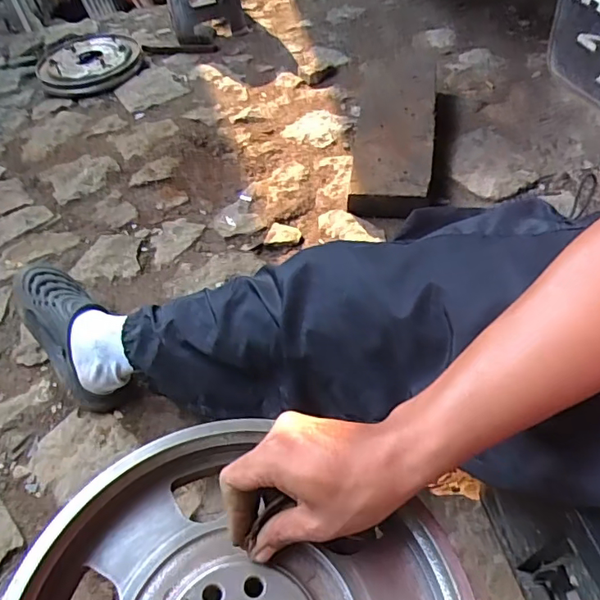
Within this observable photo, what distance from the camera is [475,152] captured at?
3.520 feet

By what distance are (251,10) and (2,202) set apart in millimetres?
1047

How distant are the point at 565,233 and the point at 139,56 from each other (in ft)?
4.576

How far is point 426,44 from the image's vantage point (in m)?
1.428

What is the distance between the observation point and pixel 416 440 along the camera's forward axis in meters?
0.334

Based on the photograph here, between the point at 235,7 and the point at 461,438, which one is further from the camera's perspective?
the point at 235,7

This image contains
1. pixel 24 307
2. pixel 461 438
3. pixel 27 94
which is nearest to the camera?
pixel 461 438

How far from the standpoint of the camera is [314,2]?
5.563ft

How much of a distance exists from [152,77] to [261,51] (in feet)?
1.044

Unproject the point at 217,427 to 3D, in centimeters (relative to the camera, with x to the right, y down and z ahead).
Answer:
(-6.7, 10.4, 42.3)

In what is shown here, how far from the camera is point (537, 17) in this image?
4.744ft

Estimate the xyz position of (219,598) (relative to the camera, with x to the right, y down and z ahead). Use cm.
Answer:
(-5.6, 20.8, 36.2)

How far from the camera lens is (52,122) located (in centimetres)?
129.6

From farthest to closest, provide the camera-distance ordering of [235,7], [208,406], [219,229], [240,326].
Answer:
[235,7] → [219,229] → [208,406] → [240,326]

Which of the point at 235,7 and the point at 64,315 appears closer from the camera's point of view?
the point at 64,315

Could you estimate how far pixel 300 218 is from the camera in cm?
104.4

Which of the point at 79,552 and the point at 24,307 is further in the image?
the point at 24,307

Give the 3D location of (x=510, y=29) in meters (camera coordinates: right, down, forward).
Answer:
(0.588, -0.755, 1.452)

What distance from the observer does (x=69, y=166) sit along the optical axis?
1171 millimetres

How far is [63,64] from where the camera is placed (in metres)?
1.410

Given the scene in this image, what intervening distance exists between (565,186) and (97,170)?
97.6cm

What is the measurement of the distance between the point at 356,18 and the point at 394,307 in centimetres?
138.2

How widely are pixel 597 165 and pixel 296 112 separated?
676mm
